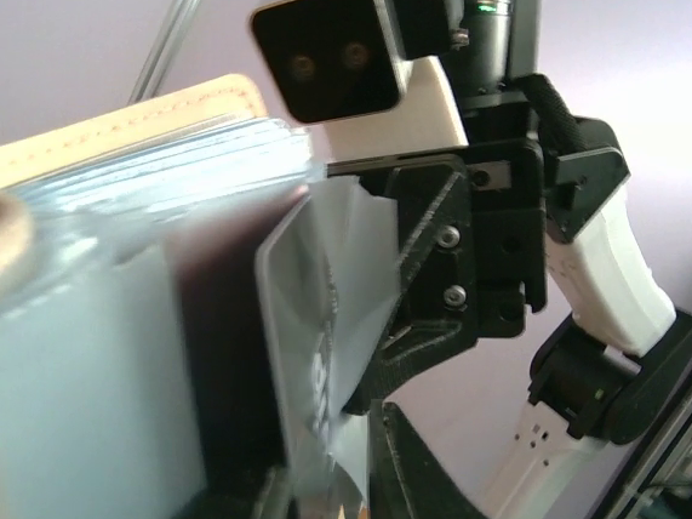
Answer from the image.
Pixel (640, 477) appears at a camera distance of 69.8 cm.
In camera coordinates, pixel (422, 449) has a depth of 7.1 cm.
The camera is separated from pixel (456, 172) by 14.4 cm.
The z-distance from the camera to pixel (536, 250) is 17.3 cm.
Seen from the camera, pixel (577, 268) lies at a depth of 32.5 cm.
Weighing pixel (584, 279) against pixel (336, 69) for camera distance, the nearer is pixel (336, 69).
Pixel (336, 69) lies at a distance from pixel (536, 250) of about 9.4 cm.
